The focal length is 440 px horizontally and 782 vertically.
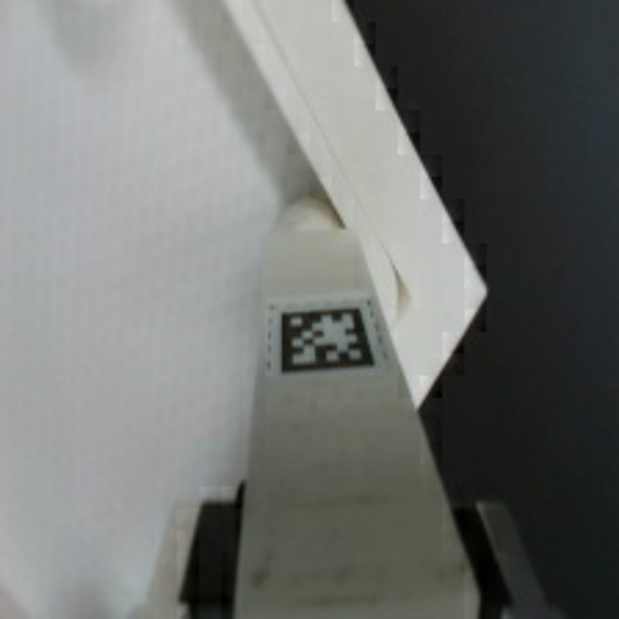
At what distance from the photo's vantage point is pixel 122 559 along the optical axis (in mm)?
200

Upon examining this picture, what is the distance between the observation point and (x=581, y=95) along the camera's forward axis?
179 mm

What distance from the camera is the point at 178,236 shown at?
17.6 cm

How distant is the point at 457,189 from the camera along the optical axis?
7.17 inches

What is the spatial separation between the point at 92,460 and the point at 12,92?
3.49 inches

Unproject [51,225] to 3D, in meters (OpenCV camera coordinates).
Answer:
(-0.103, -0.018, 0.172)

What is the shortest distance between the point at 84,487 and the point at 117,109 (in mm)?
95

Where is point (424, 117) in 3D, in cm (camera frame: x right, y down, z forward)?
(4.4, -4.2, 17.6)

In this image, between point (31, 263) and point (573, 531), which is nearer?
point (31, 263)

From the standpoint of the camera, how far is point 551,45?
6.88 inches

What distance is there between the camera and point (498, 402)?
0.659 feet

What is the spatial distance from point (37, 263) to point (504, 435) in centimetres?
20.5

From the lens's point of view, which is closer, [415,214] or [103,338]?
[415,214]

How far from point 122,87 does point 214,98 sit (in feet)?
0.110

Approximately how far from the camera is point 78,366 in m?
0.183

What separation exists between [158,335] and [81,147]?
0.050m

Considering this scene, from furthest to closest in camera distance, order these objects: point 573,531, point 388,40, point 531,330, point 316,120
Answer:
point 573,531 → point 531,330 → point 388,40 → point 316,120

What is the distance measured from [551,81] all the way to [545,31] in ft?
0.038

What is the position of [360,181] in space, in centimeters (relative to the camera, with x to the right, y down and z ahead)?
(1.6, -2.4, 15.3)

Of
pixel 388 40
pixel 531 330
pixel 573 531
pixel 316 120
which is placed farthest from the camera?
pixel 573 531

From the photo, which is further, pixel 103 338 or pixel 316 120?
pixel 103 338

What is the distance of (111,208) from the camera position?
0.172 meters

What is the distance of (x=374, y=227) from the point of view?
15.7cm
